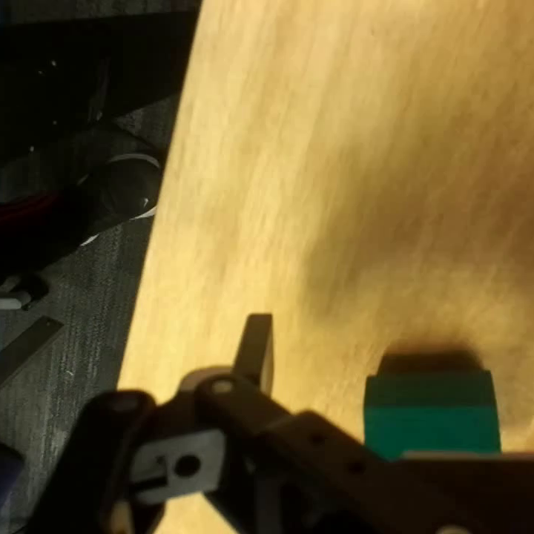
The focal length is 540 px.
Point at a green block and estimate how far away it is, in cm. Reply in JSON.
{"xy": [429, 412], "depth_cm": 15.6}
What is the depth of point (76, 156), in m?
1.004
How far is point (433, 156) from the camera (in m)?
0.149
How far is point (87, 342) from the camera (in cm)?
121.2
